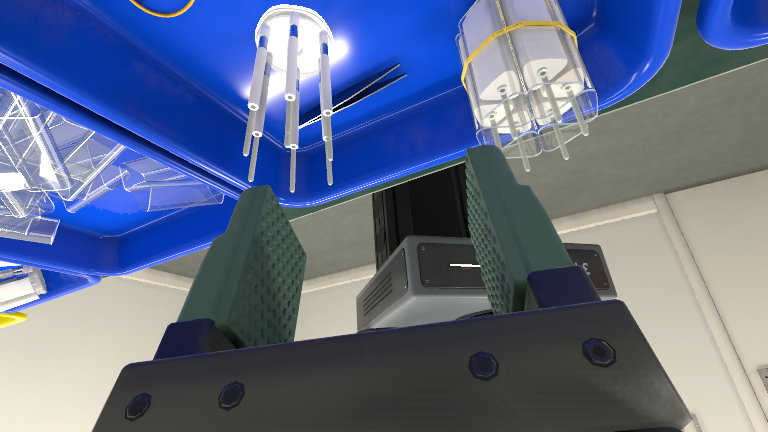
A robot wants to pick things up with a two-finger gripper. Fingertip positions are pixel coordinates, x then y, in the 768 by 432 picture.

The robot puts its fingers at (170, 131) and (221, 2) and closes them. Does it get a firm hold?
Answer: No

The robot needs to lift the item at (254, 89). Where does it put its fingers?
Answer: [[252, 52], [283, 157]]

